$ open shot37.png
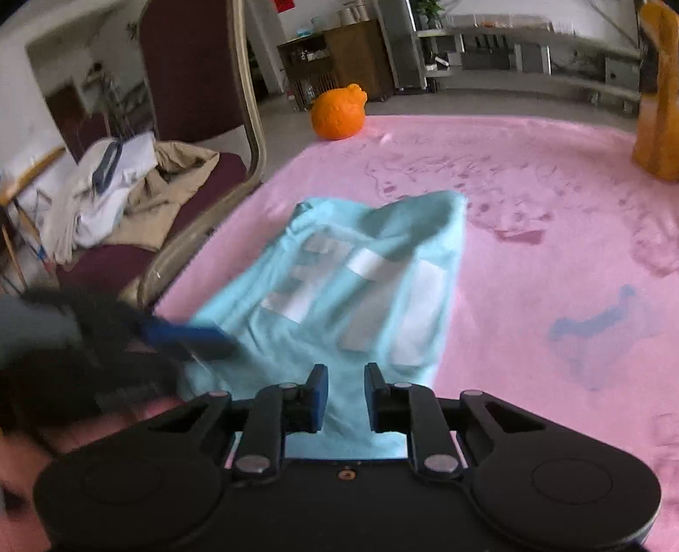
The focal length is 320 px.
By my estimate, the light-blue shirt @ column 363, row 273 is 0.255 m from the camera.
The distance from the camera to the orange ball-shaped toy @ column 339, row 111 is 0.494 m.
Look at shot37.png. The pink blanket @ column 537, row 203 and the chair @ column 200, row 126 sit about 0.620 m from each other.
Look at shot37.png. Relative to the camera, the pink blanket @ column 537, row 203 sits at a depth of 0.285 m.
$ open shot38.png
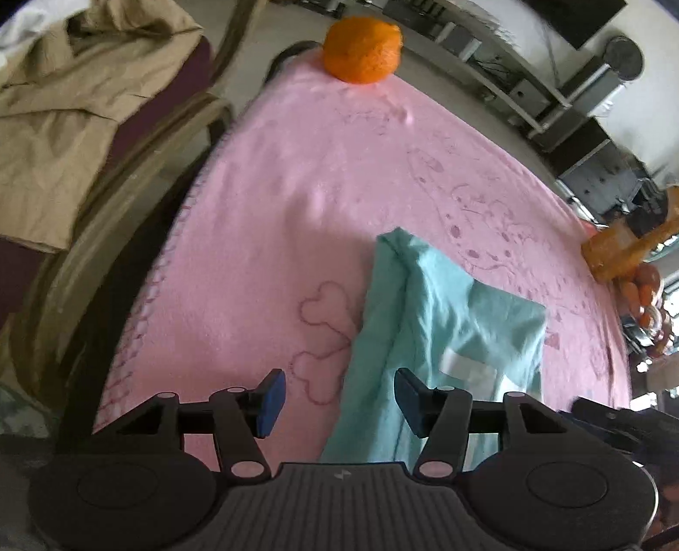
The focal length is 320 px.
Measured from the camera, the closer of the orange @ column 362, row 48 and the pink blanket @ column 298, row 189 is the pink blanket.
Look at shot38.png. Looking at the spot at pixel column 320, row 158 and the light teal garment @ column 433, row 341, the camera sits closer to the light teal garment @ column 433, row 341.
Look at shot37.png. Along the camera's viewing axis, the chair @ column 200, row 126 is 0.574 m out.
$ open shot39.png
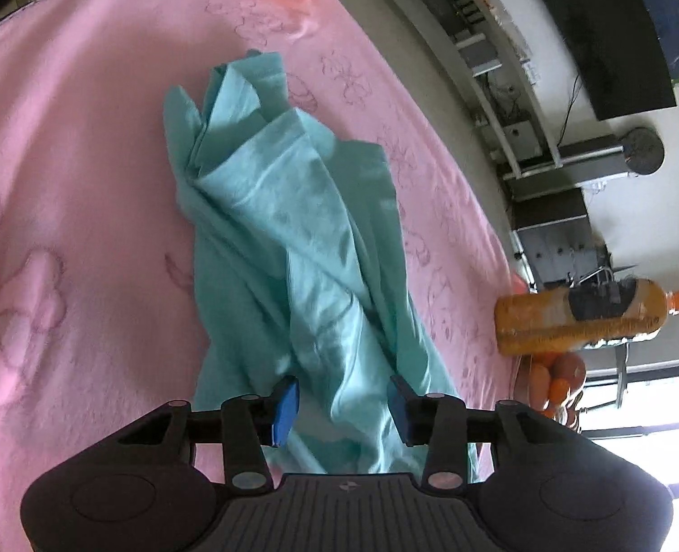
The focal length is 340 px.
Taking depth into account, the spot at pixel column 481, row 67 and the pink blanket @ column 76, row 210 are 2.082 m apart.
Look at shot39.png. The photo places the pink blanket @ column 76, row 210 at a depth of 0.109 m.
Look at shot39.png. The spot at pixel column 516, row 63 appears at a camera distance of 1.445 m.
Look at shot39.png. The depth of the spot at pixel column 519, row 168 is 1.876 m.
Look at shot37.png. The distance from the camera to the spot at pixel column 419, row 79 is 1.930 m.
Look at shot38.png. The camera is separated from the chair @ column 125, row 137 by 0.149 m.
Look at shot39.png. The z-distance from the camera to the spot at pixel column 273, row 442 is 0.094 m.
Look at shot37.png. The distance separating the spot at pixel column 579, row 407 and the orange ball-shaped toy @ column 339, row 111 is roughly 0.521 m.
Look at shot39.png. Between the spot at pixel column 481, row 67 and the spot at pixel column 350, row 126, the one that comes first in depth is the spot at pixel column 350, row 126.
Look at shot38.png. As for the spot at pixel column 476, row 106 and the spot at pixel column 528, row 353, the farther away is the spot at pixel column 476, row 106.
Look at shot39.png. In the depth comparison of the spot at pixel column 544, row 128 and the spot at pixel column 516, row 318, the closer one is the spot at pixel column 516, row 318.
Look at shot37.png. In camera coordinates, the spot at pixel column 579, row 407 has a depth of 0.143 m.
